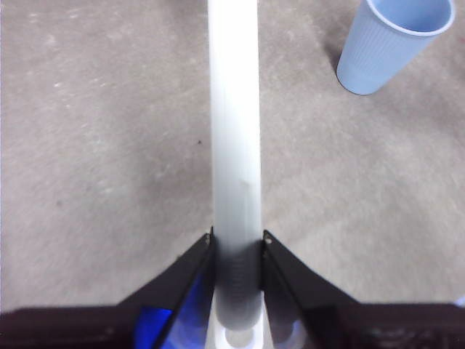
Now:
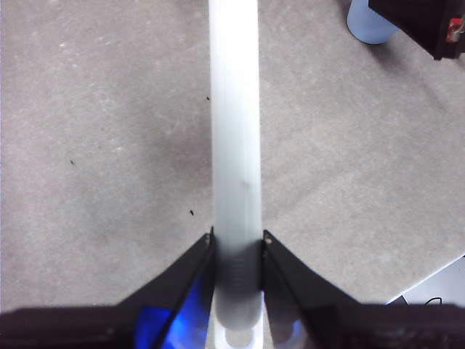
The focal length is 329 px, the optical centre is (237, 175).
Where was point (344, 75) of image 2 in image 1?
[333, 124]
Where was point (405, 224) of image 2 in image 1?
[393, 275]
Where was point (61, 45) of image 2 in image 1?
[55, 85]
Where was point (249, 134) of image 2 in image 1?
moved
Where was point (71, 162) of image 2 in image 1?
[58, 203]
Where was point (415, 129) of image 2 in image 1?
[402, 179]
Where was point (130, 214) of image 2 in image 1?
[115, 260]
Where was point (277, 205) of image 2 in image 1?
hidden
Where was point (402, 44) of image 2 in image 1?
[389, 96]
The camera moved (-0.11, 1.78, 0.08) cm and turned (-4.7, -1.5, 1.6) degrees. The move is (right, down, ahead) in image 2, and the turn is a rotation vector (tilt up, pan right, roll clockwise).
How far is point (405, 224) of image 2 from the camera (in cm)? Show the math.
Match in image 1: (393, 275)
Lens distortion: small
With the camera's turn undone = (393, 275) rotated by (4.7, 1.5, -1.6) degrees = (403, 243)
Parallax in y = 243 − 224 = 19 px
Pixels from centre = 243 − 175 = 68 px
Depth = (focal length × move down − pixels from centre × move ahead) ÷ parallax = (329 × 1.78 − 68 × 0.08) ÷ 19 = (585.62 − 5.44) ÷ 19 = 580.18 ÷ 19 = 30.5 cm
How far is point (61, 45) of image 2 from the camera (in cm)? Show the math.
Match in image 1: (55, 85)
Lens distortion: small
With the camera's turn undone = (55, 85) rotated by (4.7, 1.5, -1.6) degrees = (59, 62)
Parallax in y = 62 − 45 = 17 px
Pixels from centre = 62 − 175 = -113 px
Depth = (focal length × move down − pixels from centre × move ahead) ÷ parallax = (329 × 1.78 − (-113) × 0.08) ÷ 17 = (585.62 − (-9.04)) ÷ 17 = 594.66 ÷ 17 = 35.0 cm
